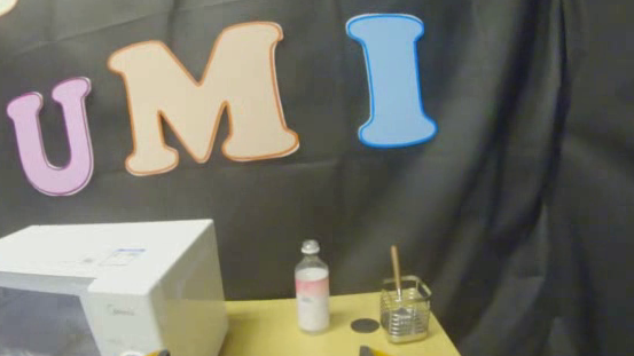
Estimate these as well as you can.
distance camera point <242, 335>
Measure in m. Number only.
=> 0.605
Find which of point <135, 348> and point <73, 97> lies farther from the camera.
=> point <73, 97>
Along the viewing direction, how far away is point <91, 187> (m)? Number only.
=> 0.707
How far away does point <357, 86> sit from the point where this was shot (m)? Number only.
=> 0.687
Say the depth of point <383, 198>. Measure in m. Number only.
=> 0.732
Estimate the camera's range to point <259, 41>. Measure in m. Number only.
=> 0.666
